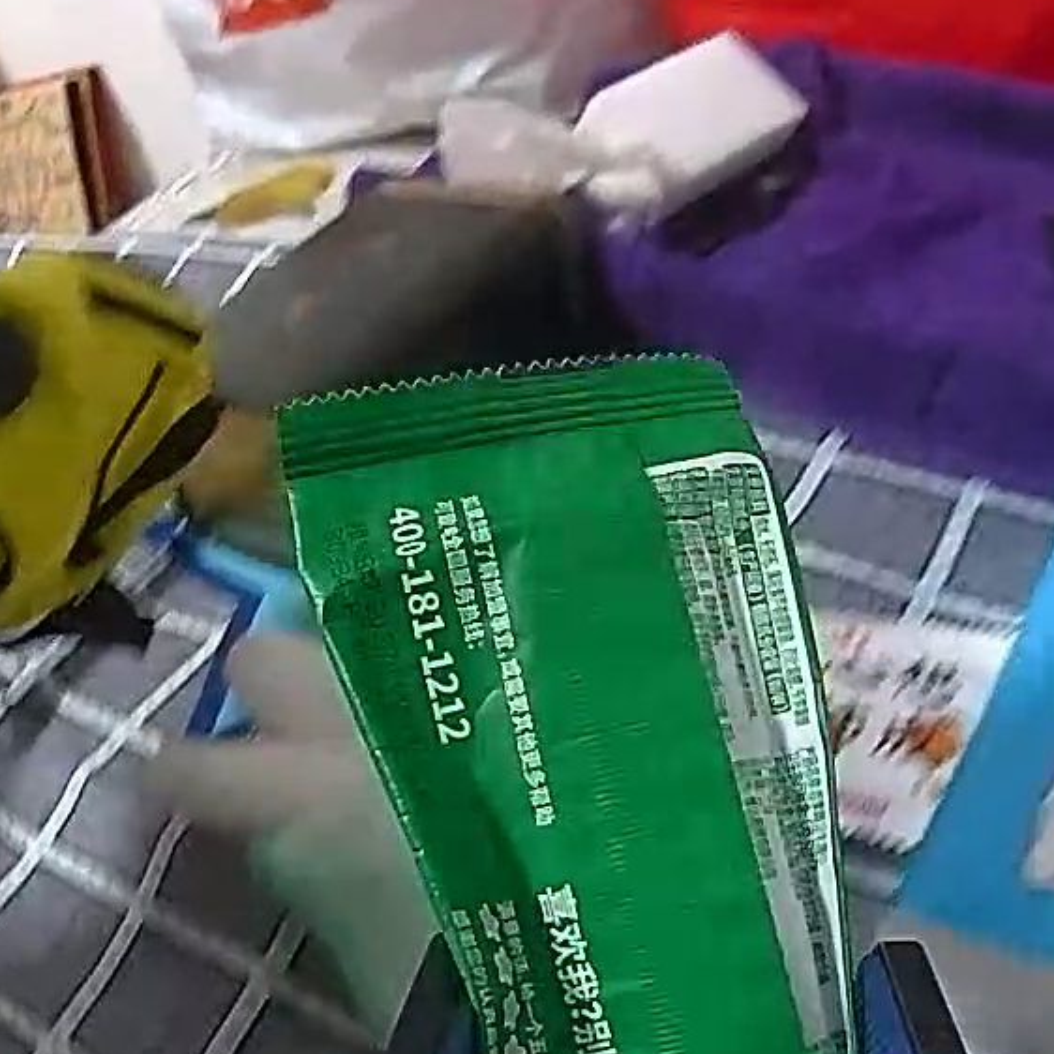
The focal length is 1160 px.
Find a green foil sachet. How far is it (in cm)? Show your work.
Pixel: (597, 824)
Edges: (450, 955), (838, 860)
Apparent size = √((838 − 450)² + (955 − 860)²) = 399 px
Actual size ≈ 4.1 cm
Distance from the camera = focal length × actual size ÷ apparent size = 1160 × 4.1 ÷ 399 = 11.9 cm
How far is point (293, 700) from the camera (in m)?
0.233
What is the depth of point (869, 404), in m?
0.309
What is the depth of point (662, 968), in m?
0.111
